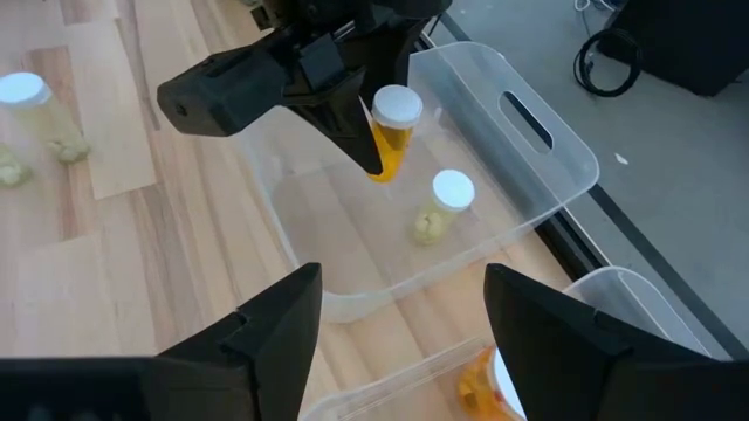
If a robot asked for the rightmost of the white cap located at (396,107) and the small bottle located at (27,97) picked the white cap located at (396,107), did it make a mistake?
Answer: No
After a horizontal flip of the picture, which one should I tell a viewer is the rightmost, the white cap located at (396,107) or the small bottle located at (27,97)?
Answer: The small bottle
